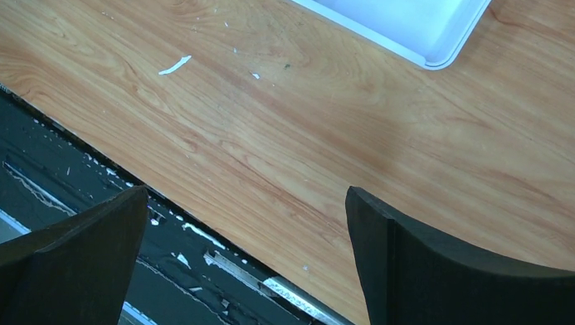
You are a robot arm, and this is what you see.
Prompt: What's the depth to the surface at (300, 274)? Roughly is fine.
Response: 31 cm

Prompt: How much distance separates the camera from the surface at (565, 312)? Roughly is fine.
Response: 5 cm

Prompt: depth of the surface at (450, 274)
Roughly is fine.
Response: 7 cm

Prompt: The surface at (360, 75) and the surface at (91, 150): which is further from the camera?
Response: the surface at (91, 150)

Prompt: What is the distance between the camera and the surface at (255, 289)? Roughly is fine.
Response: 32 cm

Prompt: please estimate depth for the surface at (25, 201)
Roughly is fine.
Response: 36 cm

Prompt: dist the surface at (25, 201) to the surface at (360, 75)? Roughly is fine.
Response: 36 cm

